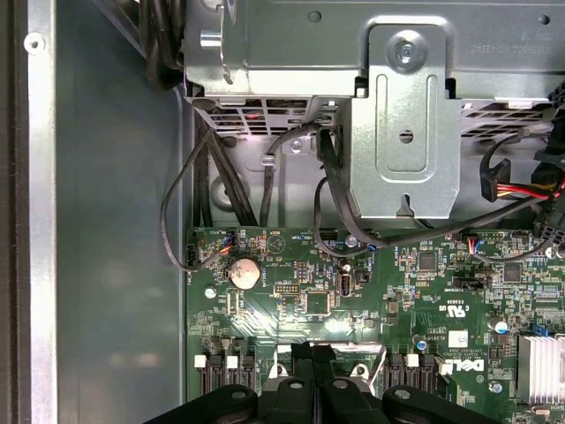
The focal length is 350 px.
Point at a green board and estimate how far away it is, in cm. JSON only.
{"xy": [410, 296], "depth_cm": 23.6}
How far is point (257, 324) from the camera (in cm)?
23.7
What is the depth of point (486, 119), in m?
0.189
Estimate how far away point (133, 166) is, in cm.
15.9
